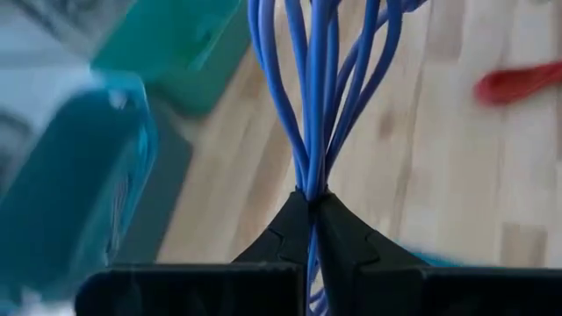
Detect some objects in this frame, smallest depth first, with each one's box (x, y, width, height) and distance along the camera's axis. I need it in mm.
teal object: [413, 253, 49, 14]; 270 mm
red spoon: [474, 61, 88, 45]; 309 mm
teal object: [0, 76, 157, 238]; 435 mm
teal object: [92, 0, 157, 116]; 546 mm

